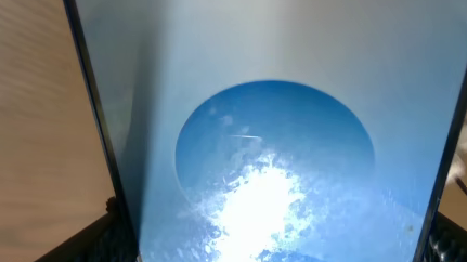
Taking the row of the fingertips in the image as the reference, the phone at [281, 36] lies above it.
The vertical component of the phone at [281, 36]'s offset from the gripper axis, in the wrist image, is 0.055 meters up.
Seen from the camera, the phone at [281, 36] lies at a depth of 0.064 meters.
